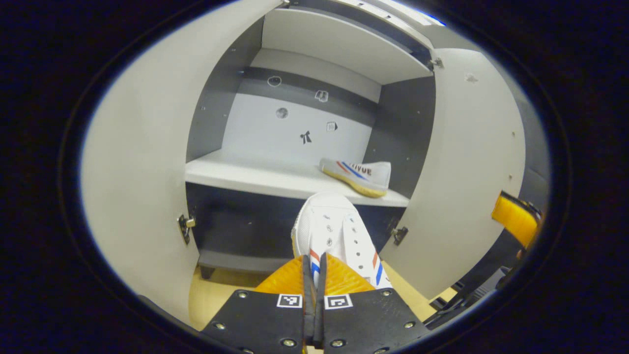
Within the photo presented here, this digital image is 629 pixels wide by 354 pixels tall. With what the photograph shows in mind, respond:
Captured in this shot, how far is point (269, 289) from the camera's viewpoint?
0.222 ft

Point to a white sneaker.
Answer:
(331, 231)

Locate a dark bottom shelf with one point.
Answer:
[236, 258]

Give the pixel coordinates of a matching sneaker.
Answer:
(357, 173)

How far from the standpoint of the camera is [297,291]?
0.068 m

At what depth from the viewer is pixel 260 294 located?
5.7 centimetres

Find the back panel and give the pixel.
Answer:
(300, 123)
